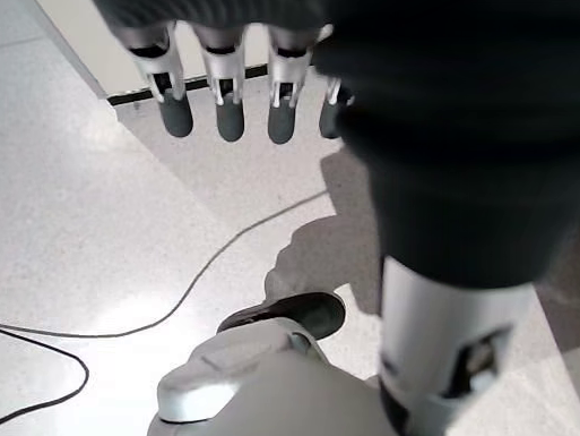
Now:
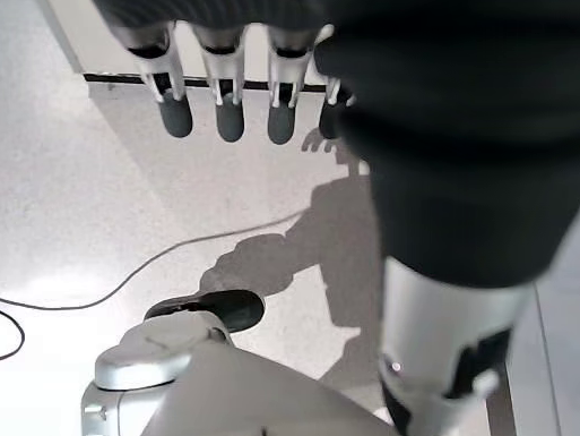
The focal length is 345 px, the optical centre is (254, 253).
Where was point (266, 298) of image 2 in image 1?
[340, 294]
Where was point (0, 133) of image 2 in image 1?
[42, 176]
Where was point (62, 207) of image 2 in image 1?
[114, 237]
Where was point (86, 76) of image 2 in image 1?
[111, 100]
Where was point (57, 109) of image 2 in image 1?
[90, 140]
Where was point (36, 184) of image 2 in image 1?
[85, 219]
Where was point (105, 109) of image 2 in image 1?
[136, 129]
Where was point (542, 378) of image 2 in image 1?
out of view
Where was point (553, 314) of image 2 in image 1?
out of view
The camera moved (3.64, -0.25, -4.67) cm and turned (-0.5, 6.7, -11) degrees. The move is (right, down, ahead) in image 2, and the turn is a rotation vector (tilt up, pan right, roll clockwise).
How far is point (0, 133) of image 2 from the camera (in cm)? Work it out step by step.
Same point in image 1: (42, 176)
Lens distortion: small
With the camera's turn undone = (42, 176) rotated by (0.5, -6.7, 11) degrees = (3, 120)
Parallax in y = 120 − 133 = -13 px
Pixels from centre = 120 − 253 = -133 px
Depth = (focal length × move down − pixels from centre × move ahead) ÷ parallax = (345 × (-0.25) − (-133) × (-4.67)) ÷ (-13) = (-86.25 − 621.11) ÷ (-13) = -707.36 ÷ (-13) = 54.4 cm
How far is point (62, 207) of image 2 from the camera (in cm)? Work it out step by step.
Same point in image 1: (114, 237)
Lens distortion: small
With the camera's turn undone = (114, 237) rotated by (0.5, -6.7, 11) degrees = (71, 201)
Parallax in x = 71 − 62 = 9 px, too small to triangulate
Depth by eye ≈ 53.4 cm
